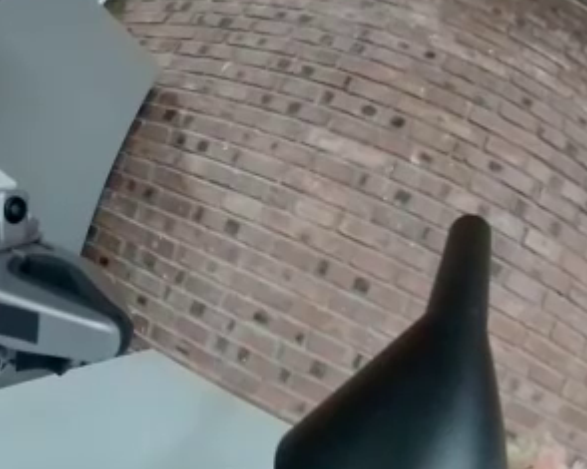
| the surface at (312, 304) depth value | 0.722 meters. |
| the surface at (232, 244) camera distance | 0.795 meters. |
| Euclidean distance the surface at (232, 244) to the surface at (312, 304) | 0.260 meters. |
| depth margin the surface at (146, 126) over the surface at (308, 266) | 0.190 meters. |
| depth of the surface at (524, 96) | 0.703 meters. |
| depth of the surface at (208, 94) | 0.897 meters. |
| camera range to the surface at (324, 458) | 0.088 meters. |
